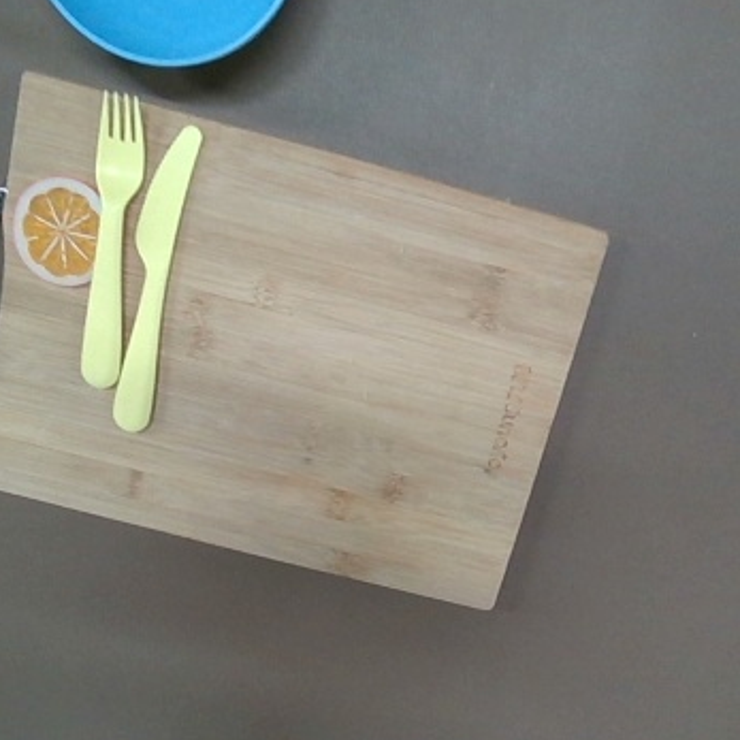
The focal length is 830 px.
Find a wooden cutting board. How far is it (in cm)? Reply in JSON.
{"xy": [340, 367], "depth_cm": 47.6}
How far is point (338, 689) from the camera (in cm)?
54.2
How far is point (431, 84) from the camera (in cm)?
44.7
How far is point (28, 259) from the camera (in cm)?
45.6
